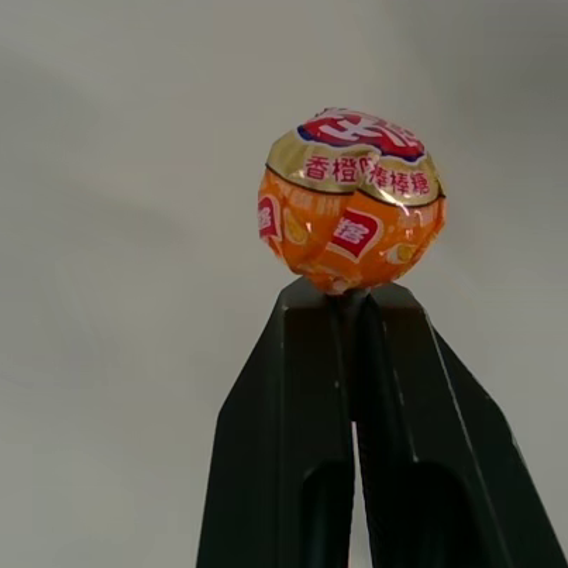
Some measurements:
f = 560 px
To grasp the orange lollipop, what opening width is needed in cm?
2.7
